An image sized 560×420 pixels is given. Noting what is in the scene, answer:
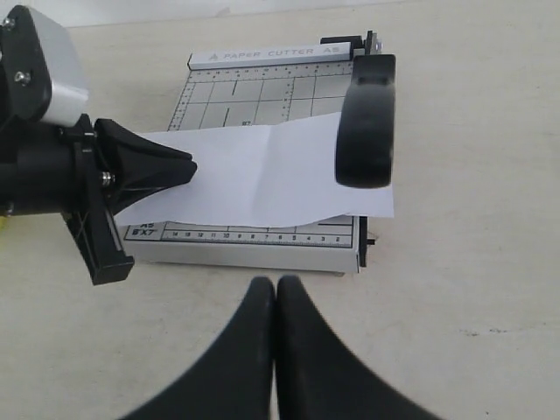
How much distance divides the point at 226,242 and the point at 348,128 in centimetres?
19.6

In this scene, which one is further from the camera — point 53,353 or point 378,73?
point 53,353

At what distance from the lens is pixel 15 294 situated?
36.1 cm

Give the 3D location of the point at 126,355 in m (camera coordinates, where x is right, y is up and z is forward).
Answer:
(-0.106, -0.121, 0.311)

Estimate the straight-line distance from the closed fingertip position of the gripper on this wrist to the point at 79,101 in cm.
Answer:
15.7

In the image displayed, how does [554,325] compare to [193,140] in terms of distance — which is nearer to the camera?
[554,325]

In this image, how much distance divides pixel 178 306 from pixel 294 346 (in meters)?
0.263

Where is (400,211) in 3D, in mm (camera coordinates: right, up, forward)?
(98, -20, 342)

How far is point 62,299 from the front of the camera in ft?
1.147

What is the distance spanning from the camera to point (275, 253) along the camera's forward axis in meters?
0.306

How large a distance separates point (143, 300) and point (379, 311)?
177 millimetres

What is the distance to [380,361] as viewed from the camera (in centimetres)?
27.7

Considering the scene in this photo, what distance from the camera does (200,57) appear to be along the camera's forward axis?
442mm

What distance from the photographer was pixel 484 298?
289mm

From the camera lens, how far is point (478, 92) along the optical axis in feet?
1.325

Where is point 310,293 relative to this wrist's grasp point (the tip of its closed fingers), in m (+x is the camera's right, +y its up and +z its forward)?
(0.025, -0.044, 0.193)

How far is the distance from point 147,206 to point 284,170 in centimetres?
11.2

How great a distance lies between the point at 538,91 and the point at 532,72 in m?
0.027

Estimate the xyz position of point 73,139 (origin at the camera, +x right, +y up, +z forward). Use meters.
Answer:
(-0.114, 0.026, 0.246)

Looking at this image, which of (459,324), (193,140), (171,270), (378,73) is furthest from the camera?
(193,140)

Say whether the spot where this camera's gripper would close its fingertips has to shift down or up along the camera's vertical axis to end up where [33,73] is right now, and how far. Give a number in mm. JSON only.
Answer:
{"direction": "up", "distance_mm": 88}

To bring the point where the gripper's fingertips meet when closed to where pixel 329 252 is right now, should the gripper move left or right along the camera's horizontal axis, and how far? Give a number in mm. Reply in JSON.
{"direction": "right", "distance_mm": 37}

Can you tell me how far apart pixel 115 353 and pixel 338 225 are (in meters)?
0.184

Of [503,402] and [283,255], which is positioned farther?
[283,255]

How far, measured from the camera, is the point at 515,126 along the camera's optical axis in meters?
0.372

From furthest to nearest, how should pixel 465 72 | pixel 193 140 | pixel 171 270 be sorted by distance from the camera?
1. pixel 465 72
2. pixel 193 140
3. pixel 171 270

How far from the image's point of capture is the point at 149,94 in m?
0.497
